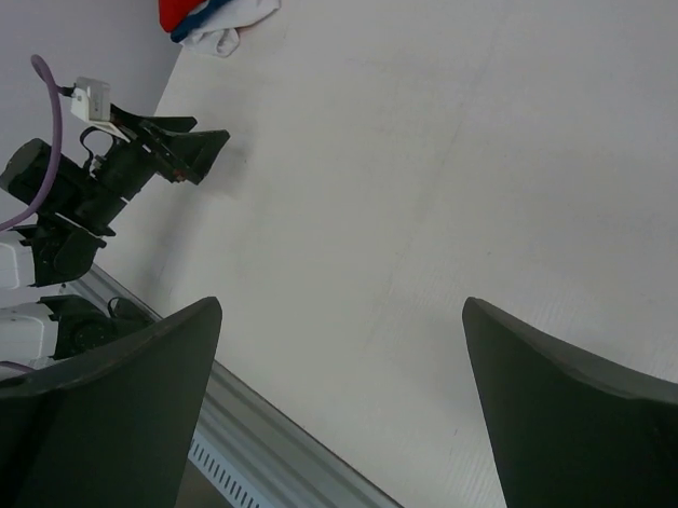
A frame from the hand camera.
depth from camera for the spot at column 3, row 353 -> Roughly 48 centimetres.
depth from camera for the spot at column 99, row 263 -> Roughly 79 centimetres.
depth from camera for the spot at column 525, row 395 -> Roughly 10 centimetres.
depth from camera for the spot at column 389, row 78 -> Roughly 52 centimetres.
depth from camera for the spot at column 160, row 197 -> Roughly 73 centimetres.
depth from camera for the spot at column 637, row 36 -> Roughly 39 centimetres.
